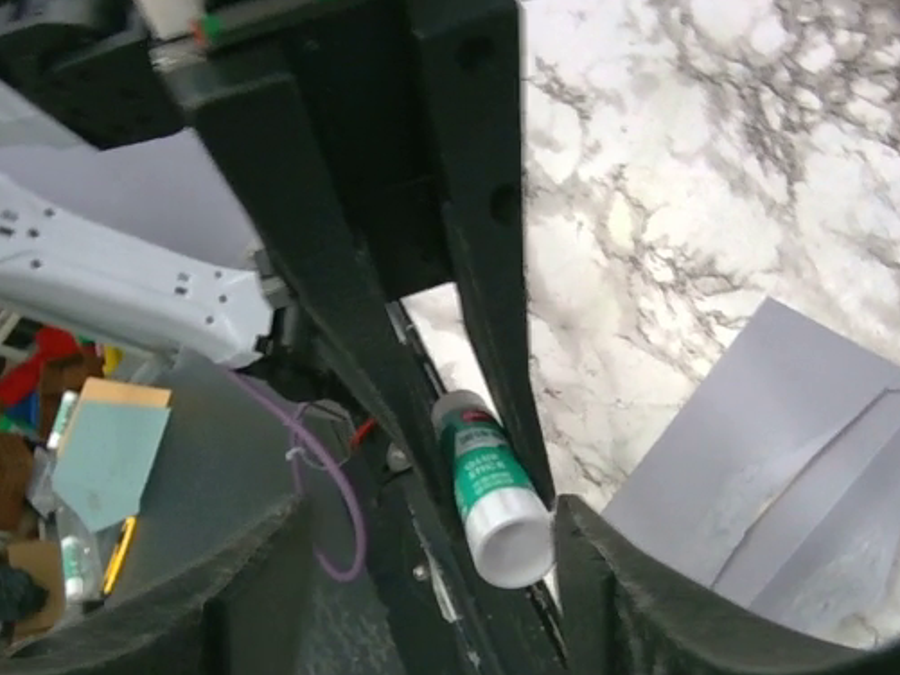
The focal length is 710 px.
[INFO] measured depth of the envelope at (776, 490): 422mm
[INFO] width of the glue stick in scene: 18mm
